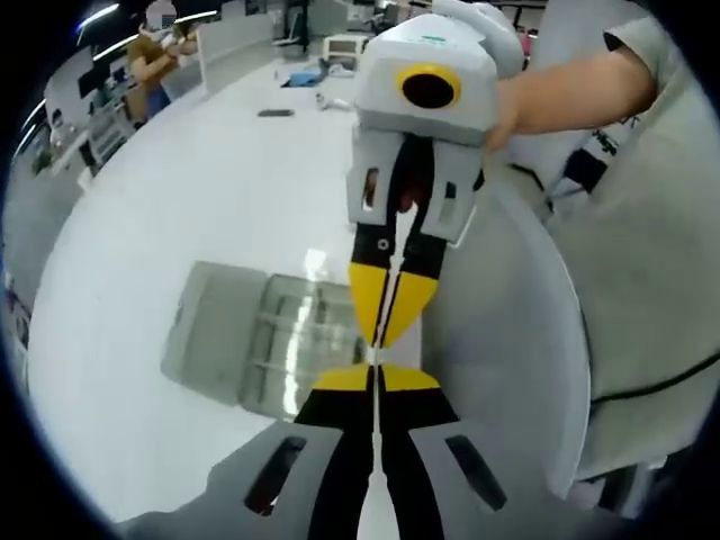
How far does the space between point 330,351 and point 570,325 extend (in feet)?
0.89

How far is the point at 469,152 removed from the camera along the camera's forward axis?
11.8 centimetres

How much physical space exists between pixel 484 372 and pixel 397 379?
21.3cm

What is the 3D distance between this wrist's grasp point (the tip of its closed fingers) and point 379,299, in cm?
3.1

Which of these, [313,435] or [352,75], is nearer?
[313,435]

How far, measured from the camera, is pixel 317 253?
13.47 inches

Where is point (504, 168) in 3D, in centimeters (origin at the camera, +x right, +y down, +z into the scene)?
(146.9, -103.0, 219.1)

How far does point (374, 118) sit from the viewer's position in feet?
0.36

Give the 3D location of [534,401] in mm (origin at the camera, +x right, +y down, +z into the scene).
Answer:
(168, 143, 170)

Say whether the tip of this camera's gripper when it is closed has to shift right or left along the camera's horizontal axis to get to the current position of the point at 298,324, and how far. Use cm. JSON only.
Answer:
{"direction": "left", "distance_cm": 8.8}

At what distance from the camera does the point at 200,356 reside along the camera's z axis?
0.21 metres

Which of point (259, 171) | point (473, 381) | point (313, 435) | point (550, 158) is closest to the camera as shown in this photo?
point (313, 435)

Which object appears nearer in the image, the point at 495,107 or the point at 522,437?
the point at 495,107

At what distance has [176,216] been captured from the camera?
1.116 ft

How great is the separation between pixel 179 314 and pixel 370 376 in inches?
10.77

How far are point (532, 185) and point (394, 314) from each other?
284.3 cm

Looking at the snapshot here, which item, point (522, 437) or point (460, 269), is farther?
point (460, 269)

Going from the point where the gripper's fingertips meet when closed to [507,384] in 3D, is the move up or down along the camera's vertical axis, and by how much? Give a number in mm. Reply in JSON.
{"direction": "down", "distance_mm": 86}

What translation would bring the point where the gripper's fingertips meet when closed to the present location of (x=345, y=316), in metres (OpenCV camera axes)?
(-0.029, 0.019, 0.174)

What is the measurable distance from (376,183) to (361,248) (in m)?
0.04

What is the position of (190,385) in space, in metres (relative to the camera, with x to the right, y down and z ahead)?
(-0.204, 0.140, 0.184)

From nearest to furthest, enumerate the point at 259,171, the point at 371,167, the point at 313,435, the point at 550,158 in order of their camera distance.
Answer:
the point at 313,435 → the point at 371,167 → the point at 259,171 → the point at 550,158

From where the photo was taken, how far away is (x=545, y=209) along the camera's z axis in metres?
1.65

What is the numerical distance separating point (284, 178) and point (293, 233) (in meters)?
0.14

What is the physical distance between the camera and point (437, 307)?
33.3cm

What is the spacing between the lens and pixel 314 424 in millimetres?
59

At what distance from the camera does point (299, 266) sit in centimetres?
32.7
